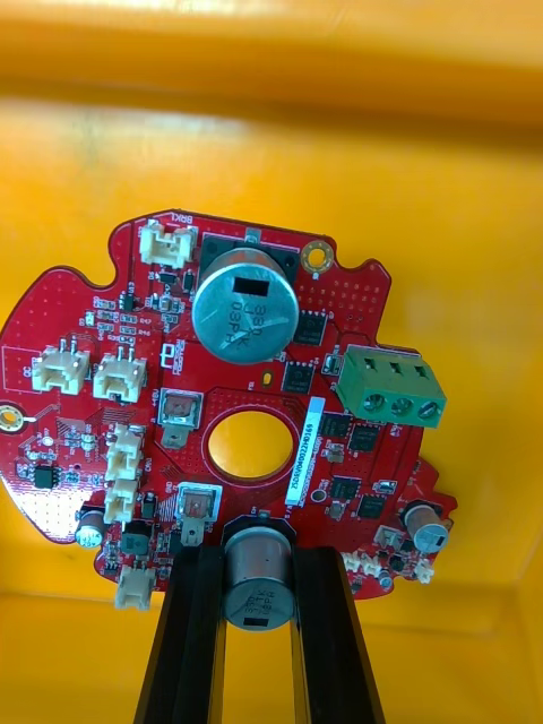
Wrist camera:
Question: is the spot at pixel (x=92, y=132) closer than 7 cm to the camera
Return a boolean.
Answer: False

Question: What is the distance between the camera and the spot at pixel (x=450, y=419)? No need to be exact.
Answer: About 20 cm.

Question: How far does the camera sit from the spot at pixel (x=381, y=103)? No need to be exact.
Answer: About 15 cm.

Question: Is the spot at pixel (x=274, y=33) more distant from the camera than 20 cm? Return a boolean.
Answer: False

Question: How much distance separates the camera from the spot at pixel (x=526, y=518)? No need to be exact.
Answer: About 22 cm.

